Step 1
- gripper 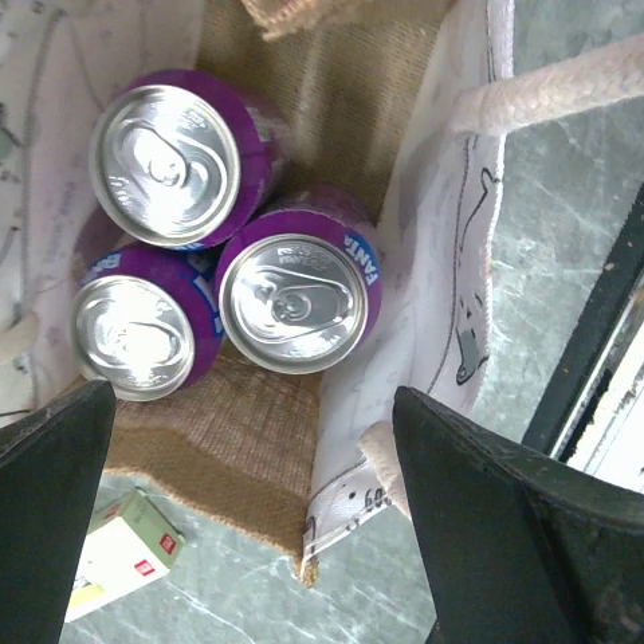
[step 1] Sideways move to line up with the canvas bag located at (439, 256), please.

Right by 6.1 cm

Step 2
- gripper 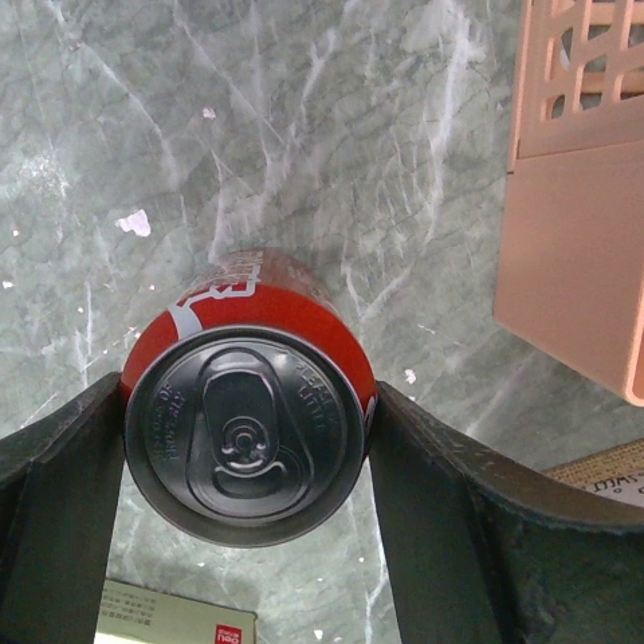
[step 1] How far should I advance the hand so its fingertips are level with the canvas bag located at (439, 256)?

5.4 cm

